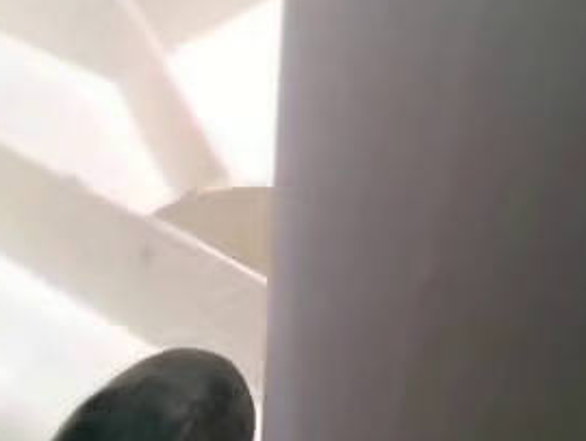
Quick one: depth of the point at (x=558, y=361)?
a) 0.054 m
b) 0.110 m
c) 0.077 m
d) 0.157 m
a
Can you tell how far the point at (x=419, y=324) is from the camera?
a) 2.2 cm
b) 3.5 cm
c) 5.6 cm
c
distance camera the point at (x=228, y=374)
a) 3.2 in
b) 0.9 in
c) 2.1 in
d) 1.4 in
a
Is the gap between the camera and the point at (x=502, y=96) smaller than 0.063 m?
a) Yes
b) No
a
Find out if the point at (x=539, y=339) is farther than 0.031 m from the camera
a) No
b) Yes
b
